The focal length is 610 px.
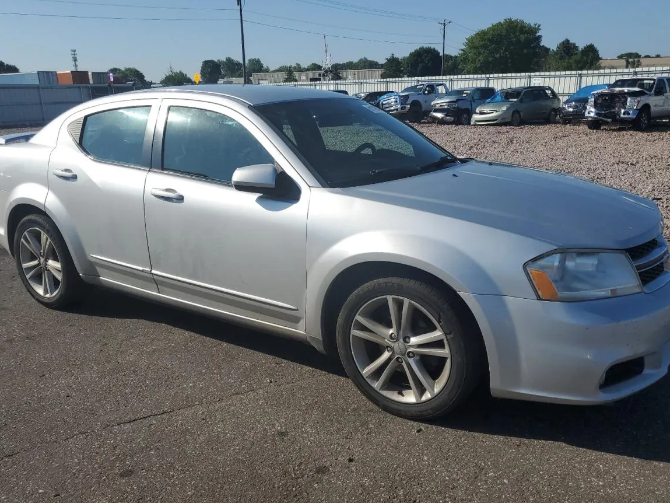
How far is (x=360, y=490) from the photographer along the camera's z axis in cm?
261

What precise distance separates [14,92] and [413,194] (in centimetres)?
3668

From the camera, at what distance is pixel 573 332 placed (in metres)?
2.66

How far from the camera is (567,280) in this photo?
272 centimetres

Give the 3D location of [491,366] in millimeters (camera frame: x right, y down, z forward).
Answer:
(727, 536, 2840)

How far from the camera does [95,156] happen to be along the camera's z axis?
14.0ft

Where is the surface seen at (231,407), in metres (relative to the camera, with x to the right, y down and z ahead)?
(-0.57, 0.85, 3.32)

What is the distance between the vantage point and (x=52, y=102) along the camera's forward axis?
35731mm

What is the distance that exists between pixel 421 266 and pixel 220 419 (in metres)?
1.32

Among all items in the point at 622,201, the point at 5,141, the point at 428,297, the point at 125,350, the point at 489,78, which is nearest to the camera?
the point at 428,297

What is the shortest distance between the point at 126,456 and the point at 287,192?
156 cm

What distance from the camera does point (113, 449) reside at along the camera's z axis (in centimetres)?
294

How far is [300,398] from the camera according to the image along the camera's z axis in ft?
11.1

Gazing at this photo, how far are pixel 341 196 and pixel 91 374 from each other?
6.32ft

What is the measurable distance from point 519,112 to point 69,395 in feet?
74.4

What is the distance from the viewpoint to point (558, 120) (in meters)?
25.9

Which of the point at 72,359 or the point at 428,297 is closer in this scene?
the point at 428,297

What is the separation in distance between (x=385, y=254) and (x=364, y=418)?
88 cm

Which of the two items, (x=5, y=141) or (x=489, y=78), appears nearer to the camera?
(x=5, y=141)

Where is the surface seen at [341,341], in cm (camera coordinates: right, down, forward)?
(3, 48, 325)

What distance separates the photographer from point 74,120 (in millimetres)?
4545

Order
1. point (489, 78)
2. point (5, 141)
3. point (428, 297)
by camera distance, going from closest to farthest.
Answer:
point (428, 297), point (5, 141), point (489, 78)

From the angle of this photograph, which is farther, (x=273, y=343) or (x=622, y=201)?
(x=273, y=343)
